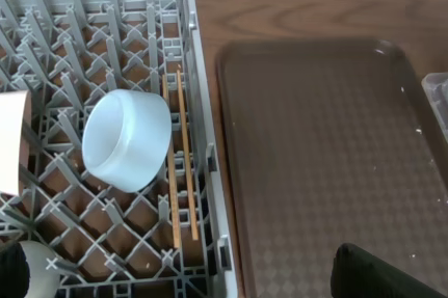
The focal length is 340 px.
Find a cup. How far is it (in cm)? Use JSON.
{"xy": [127, 133], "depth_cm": 33.1}
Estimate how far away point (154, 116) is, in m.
0.349
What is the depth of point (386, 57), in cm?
53.2
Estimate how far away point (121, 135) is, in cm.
33.2
